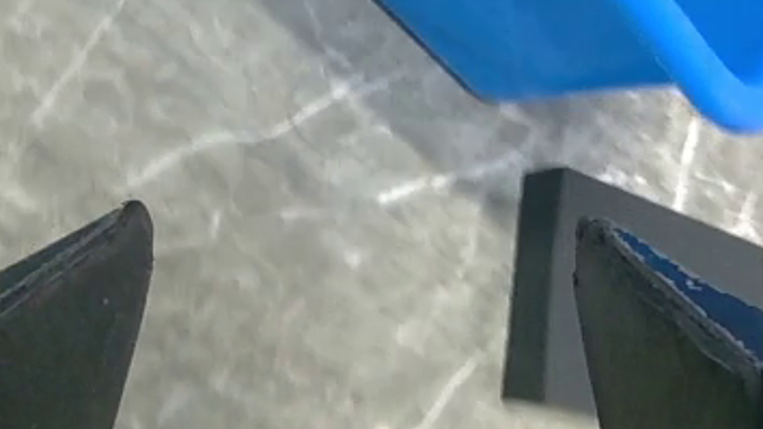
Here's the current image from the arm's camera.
Figure out whether the black box at pixel (x=555, y=294) lies left or right of the hand.
A. left
B. right
B
Would a 20 centimeters advance of the TCP along its approach vector fall short of the black box at pixel (x=555, y=294)?
A. Yes
B. No
B
